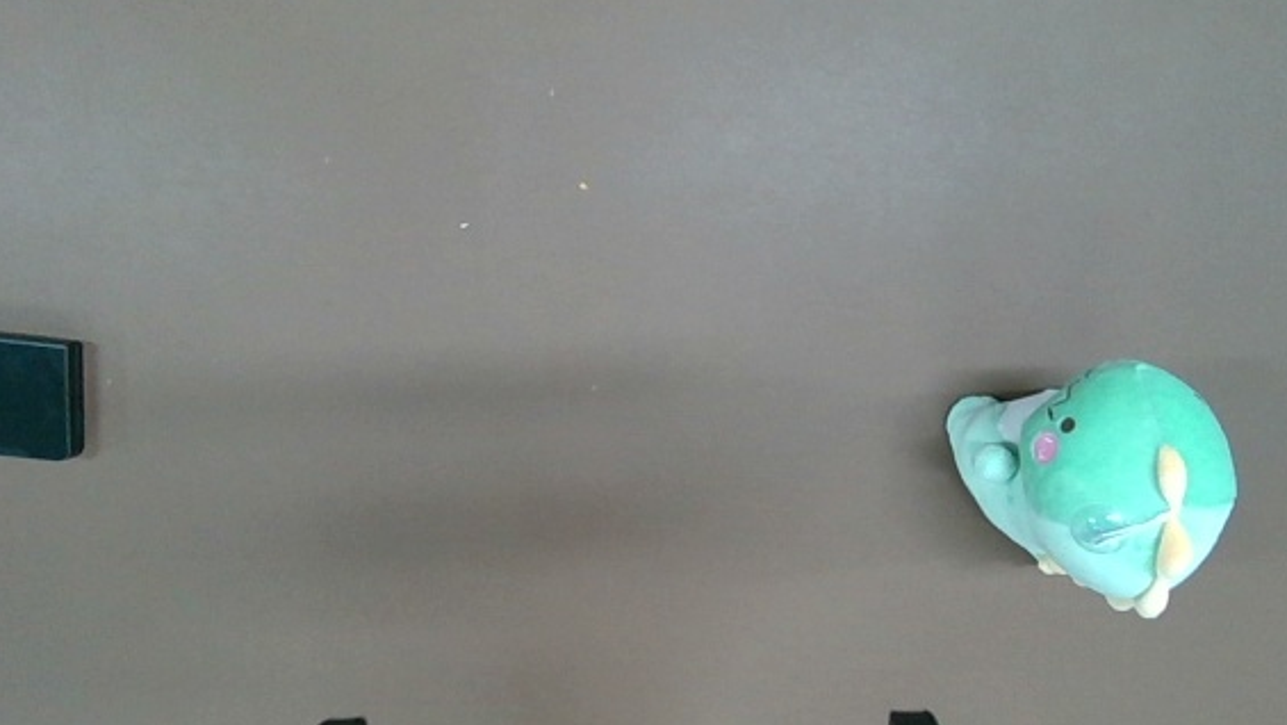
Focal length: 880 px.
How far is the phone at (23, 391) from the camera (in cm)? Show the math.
Real span ≈ 8.4 cm
Edges: (23, 336), (23, 457)
Span in pixels = 457 − 336 = 121 px
Distance from the camera = focal length × real span / span in pixels = 880 × 8.4 / 121 = 61.1 cm
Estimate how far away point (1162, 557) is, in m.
0.433
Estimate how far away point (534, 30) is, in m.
0.557
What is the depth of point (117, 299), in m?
0.596
